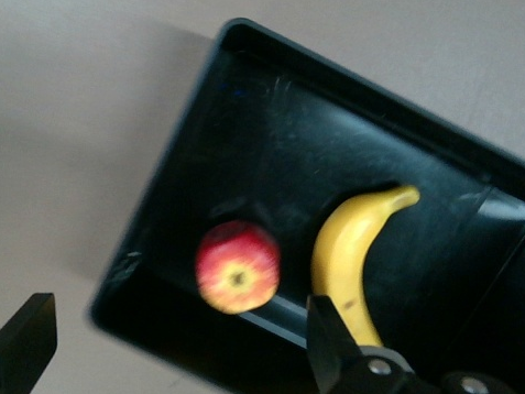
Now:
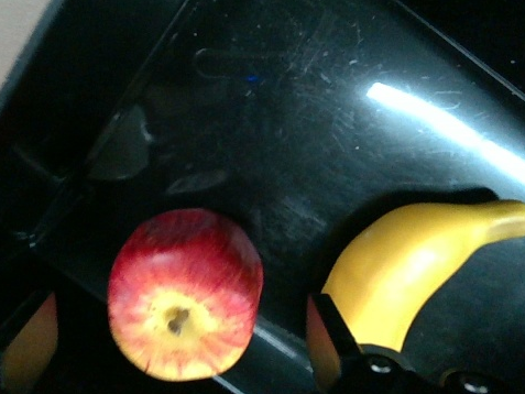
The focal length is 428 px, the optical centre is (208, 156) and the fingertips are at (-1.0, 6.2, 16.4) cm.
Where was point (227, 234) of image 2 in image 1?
[254, 231]
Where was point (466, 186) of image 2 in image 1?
[380, 181]
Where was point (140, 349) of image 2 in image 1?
[220, 297]
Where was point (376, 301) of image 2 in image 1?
[341, 255]
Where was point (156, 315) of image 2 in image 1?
[226, 277]
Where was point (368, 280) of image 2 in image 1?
[334, 243]
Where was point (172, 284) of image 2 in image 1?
[231, 260]
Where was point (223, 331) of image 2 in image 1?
[263, 278]
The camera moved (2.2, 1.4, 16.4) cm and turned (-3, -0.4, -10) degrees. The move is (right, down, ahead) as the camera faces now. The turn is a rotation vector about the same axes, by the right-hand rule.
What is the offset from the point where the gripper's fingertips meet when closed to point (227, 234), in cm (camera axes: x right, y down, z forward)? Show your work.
Match in image 1: (254, 231)
Lens distortion: small
Without the rotation = (254, 231) rotated by (3, 0.4, 10) degrees = (245, 215)
Disparity in y = 215 - 234 = -19 px
Pixels from centre = 215 - 156 = 59 px
Depth = (focal length × move down - pixels from centre × move ahead) / disparity = (428 × 1.4 - 59 × 16.4) / (-19) = (599.2 - 967.6) / (-19) = -368.4 / (-19) = 19.4 cm
Right of the camera = (x - centre x) × depth / focal length = (227 - 208) × 19.4 / 428 = 0.9 cm
Down from the camera = (y - centre y) × depth / focal length = (234 - 156) × 19.4 / 428 = 3.5 cm
Offset = (right, down, depth) - fingertips = (0.9, 3.5, 19.4) - (-1.0, 6.2, 16.4) = (1.9, -2.7, 3.0) cm
Would closing now pinch that exact spot? no
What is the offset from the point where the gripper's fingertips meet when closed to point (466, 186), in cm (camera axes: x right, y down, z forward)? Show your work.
Match in image 1: (380, 181)
Lens distortion: small
Without the rotation = (380, 181) rotated by (3, 0.4, 10) degrees = (378, 188)
Disparity in x = 378 - 466 = -88 px
Pixels from centre = 378 - 208 = 170 px
Depth = (focal length × move right - pixels from centre × move ahead) / disparity = (428 × 2.2 - 170 × 16.4) / (-88) = (941.6 - 2788) / (-88) = -1846.4 / (-88) = 21.0 cm
Right of the camera = (x - centre x) × depth / focal length = (466 - 208) × 21.0 / 428 = 12.7 cm
Down from the camera = (y - centre y) × depth / focal length = (186 - 156) × 21.0 / 428 = 1.5 cm
Offset = (right, down, depth) - fingertips = (12.7, 1.5, 21.0) - (-1.0, 6.2, 16.4) = (13.7, -4.7, 4.6) cm
Would closing now pinch that exact spot? no
